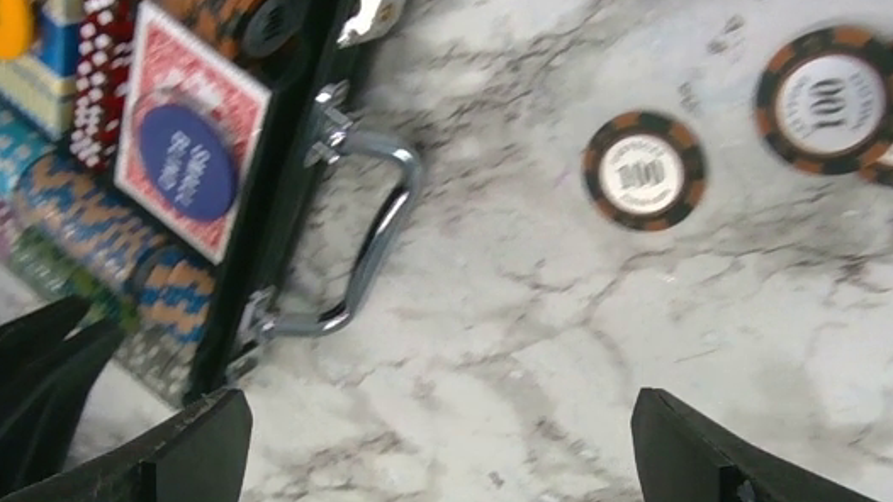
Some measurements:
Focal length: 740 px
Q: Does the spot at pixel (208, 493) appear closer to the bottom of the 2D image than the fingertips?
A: Yes.
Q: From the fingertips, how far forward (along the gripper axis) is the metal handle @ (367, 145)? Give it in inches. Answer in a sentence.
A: Along the gripper's pointing direction, the metal handle @ (367, 145) lies ahead of the fingertips by 5.0 in.
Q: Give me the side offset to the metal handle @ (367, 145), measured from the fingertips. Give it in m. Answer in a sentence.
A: I need to move sideways to line up with the metal handle @ (367, 145), and the move is 0.030 m left.
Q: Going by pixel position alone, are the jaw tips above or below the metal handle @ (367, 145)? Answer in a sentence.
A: In the picture, the jaw tips are below the metal handle @ (367, 145).
